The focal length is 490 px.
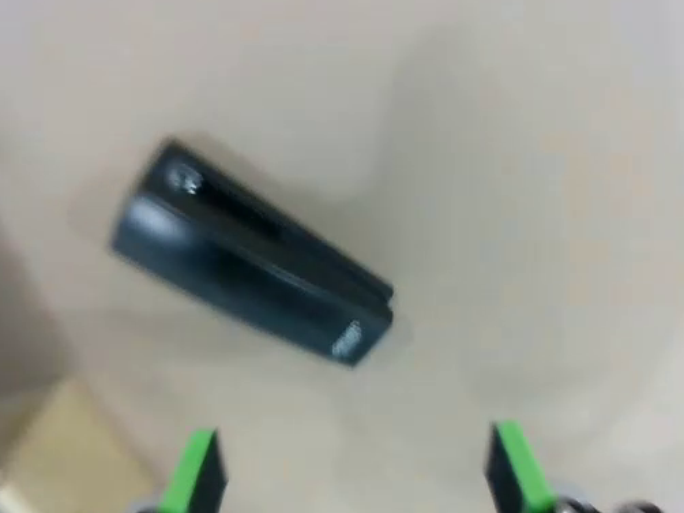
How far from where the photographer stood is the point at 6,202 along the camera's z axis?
0.209 m

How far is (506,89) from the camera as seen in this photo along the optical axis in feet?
0.607

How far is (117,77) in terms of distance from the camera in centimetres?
18.6

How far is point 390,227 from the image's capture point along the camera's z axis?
8.28 inches

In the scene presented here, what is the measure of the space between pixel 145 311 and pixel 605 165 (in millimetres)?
227

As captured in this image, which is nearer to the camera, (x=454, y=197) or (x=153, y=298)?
(x=454, y=197)

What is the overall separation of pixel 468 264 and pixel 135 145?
156 mm

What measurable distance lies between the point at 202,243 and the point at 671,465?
1.112 feet

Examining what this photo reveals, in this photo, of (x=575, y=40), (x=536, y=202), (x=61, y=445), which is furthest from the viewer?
(x=61, y=445)

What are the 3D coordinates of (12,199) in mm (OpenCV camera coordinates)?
(-165, -31, 208)

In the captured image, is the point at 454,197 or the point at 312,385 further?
the point at 312,385

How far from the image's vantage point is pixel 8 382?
255 millimetres

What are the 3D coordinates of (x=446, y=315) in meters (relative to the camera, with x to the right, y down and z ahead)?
(0.049, 0.028, 0.227)

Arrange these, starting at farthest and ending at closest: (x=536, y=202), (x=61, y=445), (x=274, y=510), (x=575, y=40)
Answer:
(x=274, y=510)
(x=61, y=445)
(x=536, y=202)
(x=575, y=40)

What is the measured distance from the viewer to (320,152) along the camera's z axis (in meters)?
0.198

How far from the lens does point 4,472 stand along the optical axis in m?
0.181

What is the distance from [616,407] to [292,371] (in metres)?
0.189

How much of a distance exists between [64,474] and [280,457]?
0.411ft

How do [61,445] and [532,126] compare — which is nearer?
[532,126]

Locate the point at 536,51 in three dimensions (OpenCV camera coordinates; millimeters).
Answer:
(78, -84, 178)

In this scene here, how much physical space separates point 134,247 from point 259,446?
154 millimetres

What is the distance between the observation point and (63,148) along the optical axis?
7.80 inches

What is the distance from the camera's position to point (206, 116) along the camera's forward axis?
0.634 ft
